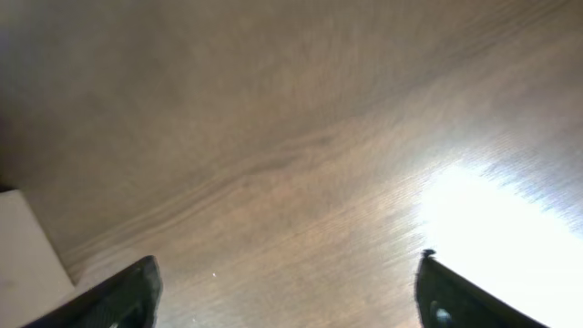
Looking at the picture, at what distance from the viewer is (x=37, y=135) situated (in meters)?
0.324

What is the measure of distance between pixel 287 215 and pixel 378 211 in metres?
0.095

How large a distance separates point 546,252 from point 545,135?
0.121m

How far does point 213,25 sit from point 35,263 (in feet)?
1.124

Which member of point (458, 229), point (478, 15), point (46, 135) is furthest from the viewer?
point (46, 135)

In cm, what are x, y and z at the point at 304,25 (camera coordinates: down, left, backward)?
(-13.1, -1.5, -28.2)

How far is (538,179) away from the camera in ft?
0.943

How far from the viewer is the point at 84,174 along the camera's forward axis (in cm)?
32.7

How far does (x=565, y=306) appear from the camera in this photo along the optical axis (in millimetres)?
307

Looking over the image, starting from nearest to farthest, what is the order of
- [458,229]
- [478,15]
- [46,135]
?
1. [478,15]
2. [458,229]
3. [46,135]

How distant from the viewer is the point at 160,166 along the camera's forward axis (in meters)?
0.318

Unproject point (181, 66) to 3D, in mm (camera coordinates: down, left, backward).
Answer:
(-98, 108, -298)

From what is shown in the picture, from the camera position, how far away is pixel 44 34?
305mm

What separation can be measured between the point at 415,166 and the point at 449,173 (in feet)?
0.112

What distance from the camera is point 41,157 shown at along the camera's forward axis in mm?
328

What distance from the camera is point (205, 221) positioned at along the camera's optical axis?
1.064 feet

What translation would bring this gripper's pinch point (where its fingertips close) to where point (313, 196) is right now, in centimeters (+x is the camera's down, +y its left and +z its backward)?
(0.0, -2.6, -21.4)

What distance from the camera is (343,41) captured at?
0.922ft

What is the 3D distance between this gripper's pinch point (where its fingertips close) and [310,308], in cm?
27.1

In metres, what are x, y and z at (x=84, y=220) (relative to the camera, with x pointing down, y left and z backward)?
(0.067, 0.235, -0.337)

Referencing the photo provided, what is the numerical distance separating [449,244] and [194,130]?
0.956 ft

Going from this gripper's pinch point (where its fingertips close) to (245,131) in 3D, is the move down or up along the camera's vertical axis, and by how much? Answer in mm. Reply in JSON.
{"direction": "up", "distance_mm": 67}

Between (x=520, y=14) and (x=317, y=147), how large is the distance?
219 millimetres

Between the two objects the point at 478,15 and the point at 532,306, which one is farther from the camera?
the point at 532,306

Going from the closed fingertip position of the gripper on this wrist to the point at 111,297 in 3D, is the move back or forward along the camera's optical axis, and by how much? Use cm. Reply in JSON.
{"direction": "back", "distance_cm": 2.5}

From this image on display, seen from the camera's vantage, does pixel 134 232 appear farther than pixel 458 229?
Yes

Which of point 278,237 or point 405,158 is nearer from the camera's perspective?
point 405,158
